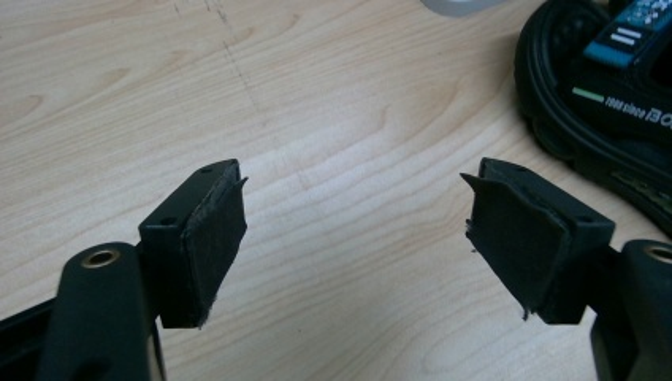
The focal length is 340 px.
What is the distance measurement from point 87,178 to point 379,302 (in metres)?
0.16

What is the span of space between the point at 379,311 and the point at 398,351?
0.059 ft

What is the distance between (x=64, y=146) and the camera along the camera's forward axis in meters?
0.18

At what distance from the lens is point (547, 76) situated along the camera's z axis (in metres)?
0.18

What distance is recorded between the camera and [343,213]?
17.4 centimetres

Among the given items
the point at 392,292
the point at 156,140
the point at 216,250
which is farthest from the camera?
the point at 156,140

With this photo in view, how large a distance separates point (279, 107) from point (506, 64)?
15.0 centimetres

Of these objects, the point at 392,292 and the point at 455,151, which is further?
the point at 455,151

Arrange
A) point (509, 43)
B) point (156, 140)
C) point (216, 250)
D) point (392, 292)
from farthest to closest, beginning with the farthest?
1. point (509, 43)
2. point (156, 140)
3. point (392, 292)
4. point (216, 250)

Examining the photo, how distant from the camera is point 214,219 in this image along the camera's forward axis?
0.278 feet

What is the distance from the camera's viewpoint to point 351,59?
0.22 meters

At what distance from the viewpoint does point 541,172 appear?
18.9 cm

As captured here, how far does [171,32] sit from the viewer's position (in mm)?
226

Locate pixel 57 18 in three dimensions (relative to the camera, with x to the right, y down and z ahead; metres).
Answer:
(-0.185, -0.114, 0.227)

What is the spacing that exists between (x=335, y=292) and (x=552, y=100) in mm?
150

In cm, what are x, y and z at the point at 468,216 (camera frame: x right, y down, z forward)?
(6.9, 1.4, 17.6)

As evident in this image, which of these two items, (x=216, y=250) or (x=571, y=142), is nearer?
(x=216, y=250)

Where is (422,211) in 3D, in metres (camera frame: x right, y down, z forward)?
(0.045, 0.011, 0.176)

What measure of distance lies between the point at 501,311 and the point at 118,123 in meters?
0.22

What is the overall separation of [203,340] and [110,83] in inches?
6.40

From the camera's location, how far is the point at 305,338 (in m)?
0.15

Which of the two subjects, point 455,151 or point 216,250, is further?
point 455,151

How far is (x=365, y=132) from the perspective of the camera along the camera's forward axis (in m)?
0.20
